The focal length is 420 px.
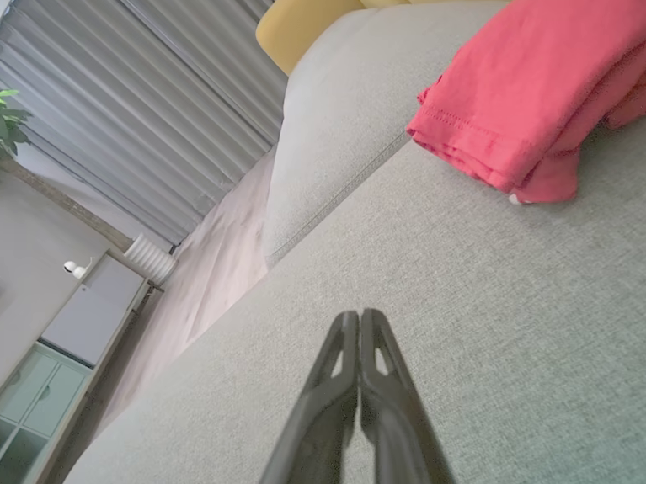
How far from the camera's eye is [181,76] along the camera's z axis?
3.59 m

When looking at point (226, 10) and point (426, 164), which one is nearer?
point (426, 164)

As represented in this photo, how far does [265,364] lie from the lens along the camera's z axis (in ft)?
1.00

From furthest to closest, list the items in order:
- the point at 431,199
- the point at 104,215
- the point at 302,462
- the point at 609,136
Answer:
1. the point at 104,215
2. the point at 431,199
3. the point at 609,136
4. the point at 302,462

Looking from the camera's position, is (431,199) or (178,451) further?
(178,451)

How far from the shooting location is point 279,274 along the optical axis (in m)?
0.43

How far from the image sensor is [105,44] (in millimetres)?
3459

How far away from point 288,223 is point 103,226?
3.25 metres

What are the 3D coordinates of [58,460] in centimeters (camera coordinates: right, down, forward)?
(-139.8, 114.8, 214.2)

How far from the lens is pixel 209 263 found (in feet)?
8.65

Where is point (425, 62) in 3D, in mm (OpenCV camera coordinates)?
(148, -256, 616)

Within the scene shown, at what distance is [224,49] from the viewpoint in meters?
3.51

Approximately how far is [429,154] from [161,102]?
12.391 feet

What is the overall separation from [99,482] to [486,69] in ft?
1.72

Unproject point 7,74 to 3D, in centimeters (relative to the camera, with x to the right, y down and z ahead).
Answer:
(-247.4, -130.8, 352.2)

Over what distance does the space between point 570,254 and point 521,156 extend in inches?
1.93

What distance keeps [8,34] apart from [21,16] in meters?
0.19

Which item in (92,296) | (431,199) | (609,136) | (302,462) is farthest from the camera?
(92,296)

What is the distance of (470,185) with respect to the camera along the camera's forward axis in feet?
0.87

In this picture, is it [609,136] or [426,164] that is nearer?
[609,136]

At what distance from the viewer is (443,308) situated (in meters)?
0.21

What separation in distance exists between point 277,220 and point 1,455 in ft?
6.59

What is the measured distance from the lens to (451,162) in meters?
0.27
